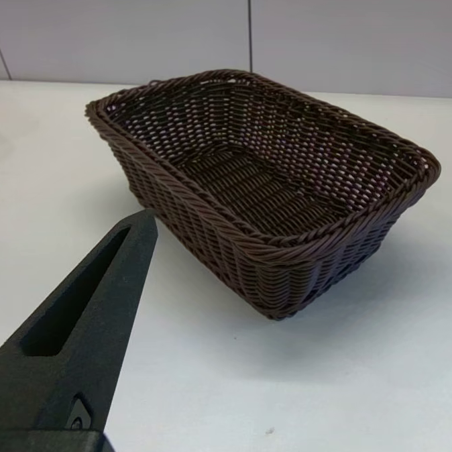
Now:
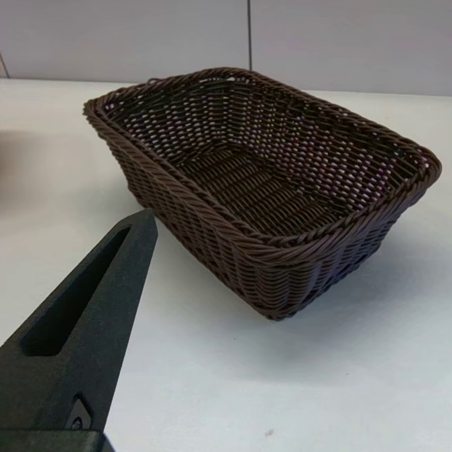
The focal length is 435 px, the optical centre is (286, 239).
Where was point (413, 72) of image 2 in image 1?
[413, 73]
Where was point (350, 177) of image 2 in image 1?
[350, 178]
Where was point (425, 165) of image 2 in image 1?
[424, 166]
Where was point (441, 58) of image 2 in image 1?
[441, 59]
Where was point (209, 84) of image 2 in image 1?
[210, 86]
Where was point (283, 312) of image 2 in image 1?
[283, 311]
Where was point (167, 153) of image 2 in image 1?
[169, 154]
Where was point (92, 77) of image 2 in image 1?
[95, 79]
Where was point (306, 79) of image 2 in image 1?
[306, 81]
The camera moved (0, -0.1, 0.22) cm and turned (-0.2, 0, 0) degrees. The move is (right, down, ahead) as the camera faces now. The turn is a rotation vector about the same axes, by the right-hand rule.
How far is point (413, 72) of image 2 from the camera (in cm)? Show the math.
Same point in image 1: (413, 73)
Lens distortion: small
Without the rotation = (413, 73) rotated by (0.2, 0, 0) degrees = (413, 71)
Disparity in y = 71 − 72 = -1 px, too small to triangulate
Depth by eye ≈ 64.5 cm
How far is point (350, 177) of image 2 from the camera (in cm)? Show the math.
Same point in image 1: (350, 178)
Lens distortion: small
Without the rotation = (350, 178) rotated by (0.2, 0, 0) degrees = (350, 176)
Disparity in y = 176 − 177 = -1 px, too small to triangulate
Depth by eye ≈ 39.8 cm
